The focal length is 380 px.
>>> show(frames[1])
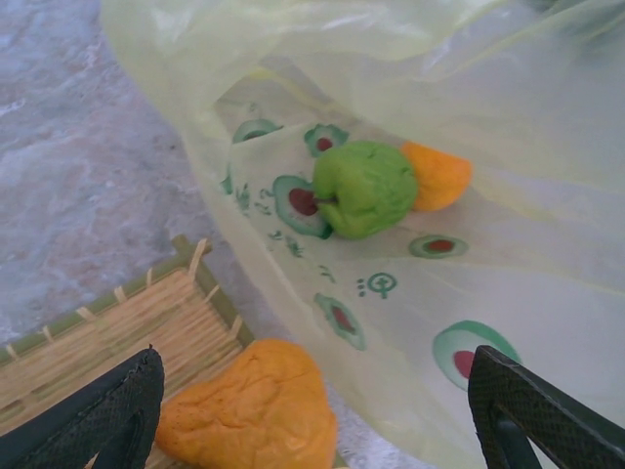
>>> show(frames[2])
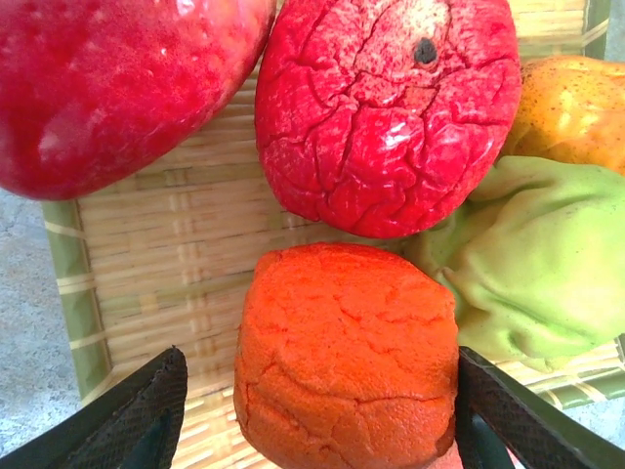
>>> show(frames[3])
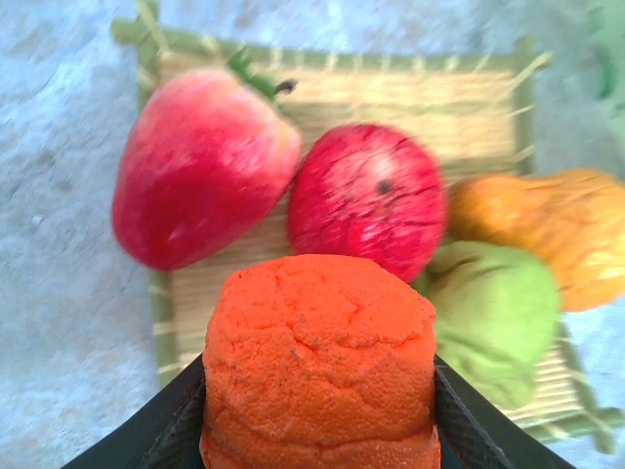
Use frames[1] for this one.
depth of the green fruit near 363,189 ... 0.254 m
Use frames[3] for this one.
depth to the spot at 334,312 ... 0.075 m
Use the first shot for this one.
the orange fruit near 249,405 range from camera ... 0.153 m
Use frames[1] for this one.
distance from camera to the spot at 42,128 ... 0.279 m
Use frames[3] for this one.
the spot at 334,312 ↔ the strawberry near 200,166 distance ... 0.071 m
